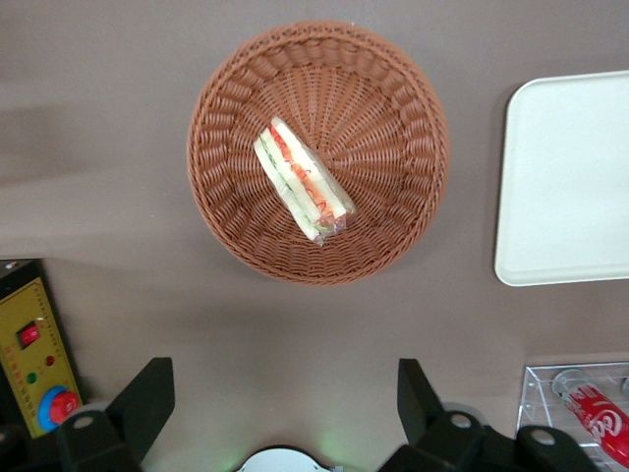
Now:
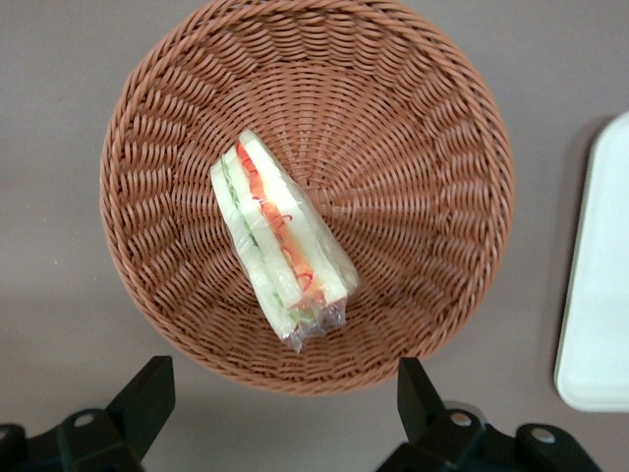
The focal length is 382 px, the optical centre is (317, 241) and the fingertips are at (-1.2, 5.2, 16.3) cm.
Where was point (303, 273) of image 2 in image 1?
[320, 202]
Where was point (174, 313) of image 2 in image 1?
[238, 239]
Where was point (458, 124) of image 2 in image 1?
[411, 101]
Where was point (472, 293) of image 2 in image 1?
[427, 211]
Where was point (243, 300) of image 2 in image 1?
[280, 229]
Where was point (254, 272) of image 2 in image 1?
[291, 205]
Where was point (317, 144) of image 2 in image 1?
[321, 121]
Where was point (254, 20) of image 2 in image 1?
[276, 48]
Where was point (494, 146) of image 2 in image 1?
[434, 115]
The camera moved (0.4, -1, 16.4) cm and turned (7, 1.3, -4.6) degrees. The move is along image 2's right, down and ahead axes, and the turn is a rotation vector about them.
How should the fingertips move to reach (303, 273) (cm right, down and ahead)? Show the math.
Same point in image 1: (320, 202)
Lens distortion: small
With the camera's turn undone = (320, 202) rotated by (-7, -1.3, 4.6) degrees = (313, 249)
Parallax in y = 249 - 273 = -24 px
Pixels from centre = 249 - 241 = 8 px
Depth = (focal length * move down - pixels from centre * move ahead) / parallax = (382 * (-1) - 8 * 16.4) / (-24) = (-382 - 131.2) / (-24) = -513.2 / (-24) = 21.4 cm
Right of the camera = (x - centre x) * depth / focal length = (303 - 317) * 21.4 / 382 = -0.8 cm
Down from the camera = (y - centre y) * depth / focal length = (273 - 241) * 21.4 / 382 = 1.8 cm
From the fingertips = (right, down, depth) - fingertips = (-0.8, 1.8, 21.4) - (-1.2, 5.2, 16.3) = (0.4, -3.4, 5.1) cm
Between the fingers? no
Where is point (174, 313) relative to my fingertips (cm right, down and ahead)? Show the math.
Same point in image 1: (238, 239)
Lens distortion: small
With the camera's turn undone = (238, 239) rotated by (-7, -1.3, 4.6) degrees = (227, 279)
Parallax in x = 227 - 174 = 53 px
Pixels from centre = 227 - 317 = -90 px
Depth = (focal length * move right - pixels from centre * move ahead) / parallax = (382 * 0.4 - (-90) * 16.4) / 53 = (152.8 - (-1476)) / 53 = 1628.8 / 53 = 30.7 cm
Right of the camera = (x - centre x) * depth / focal length = (174 - 317) * 30.7 / 382 = -11.5 cm
Down from the camera = (y - centre y) * depth / focal length = (313 - 241) * 30.7 / 382 = 5.8 cm
From the fingertips = (right, down, depth) - fingertips = (-11.5, 5.8, 30.7) - (-1.2, 5.2, 16.3) = (-10.3, 0.6, 14.4) cm
Between the fingers? no
